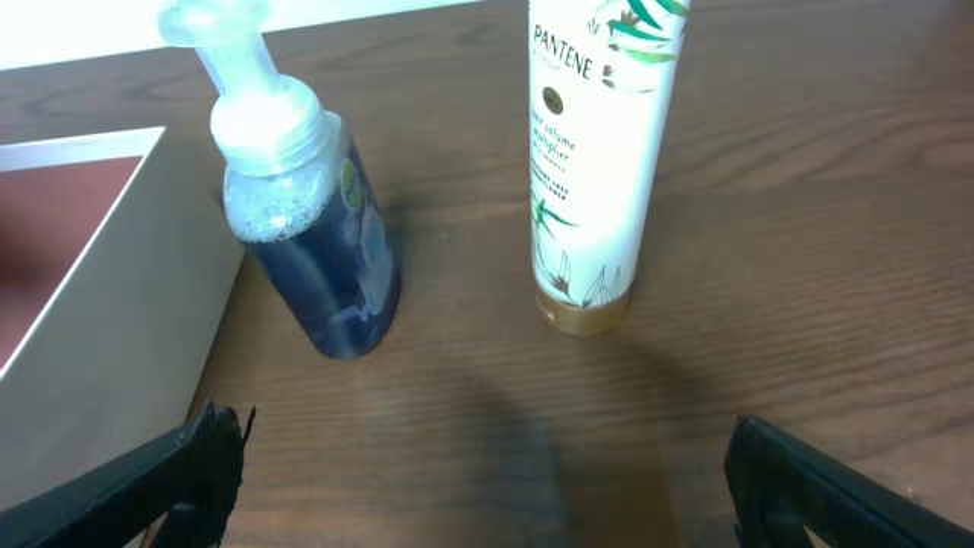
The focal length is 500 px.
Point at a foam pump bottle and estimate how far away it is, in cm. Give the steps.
Position in the image: (299, 200)
Opposite edges: (224, 193), (355, 146)
Size in the image = sqrt((355 - 224)^2 + (193 - 146)^2) = 139 px
Physical size: about 5.6 cm
Distance = focal length * physical size / size in the image = 500 * 5.6 / 139 = 20.1 cm
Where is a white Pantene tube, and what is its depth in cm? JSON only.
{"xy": [603, 46], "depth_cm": 13.8}
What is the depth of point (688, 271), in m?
0.269
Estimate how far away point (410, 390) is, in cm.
24.1
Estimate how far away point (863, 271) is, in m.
0.256
